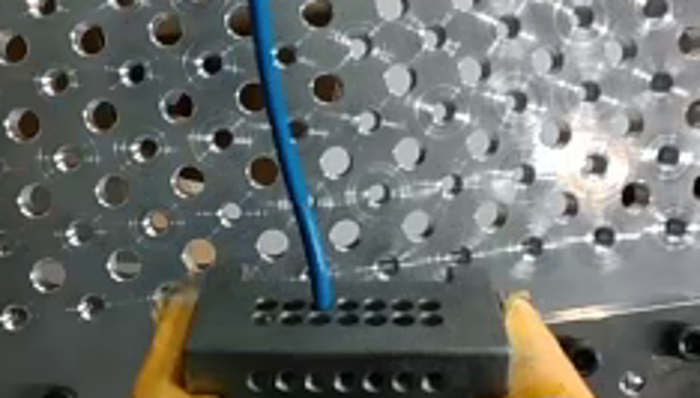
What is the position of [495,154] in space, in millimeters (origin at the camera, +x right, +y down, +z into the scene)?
(39, -12, 245)

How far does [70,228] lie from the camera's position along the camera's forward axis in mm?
237

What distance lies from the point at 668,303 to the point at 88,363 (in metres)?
0.159

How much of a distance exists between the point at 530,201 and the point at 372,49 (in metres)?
0.060

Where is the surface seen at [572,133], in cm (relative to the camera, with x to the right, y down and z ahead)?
(6.1, -1.8, 24.6)

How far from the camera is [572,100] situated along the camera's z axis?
24.5 cm

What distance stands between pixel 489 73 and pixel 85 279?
0.397 ft

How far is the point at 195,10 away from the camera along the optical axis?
0.235 metres

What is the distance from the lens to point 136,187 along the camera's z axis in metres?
0.237

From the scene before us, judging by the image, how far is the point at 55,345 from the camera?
23.8 centimetres

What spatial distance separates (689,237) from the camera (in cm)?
25.1

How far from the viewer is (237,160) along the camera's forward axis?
239 mm

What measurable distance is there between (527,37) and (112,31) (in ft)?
0.360

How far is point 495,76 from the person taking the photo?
0.797 feet

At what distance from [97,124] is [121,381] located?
69 millimetres

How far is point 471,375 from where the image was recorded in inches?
4.35

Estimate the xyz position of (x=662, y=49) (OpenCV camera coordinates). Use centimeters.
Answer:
(8.5, -4.0, 24.6)

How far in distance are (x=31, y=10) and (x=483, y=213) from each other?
0.428 ft
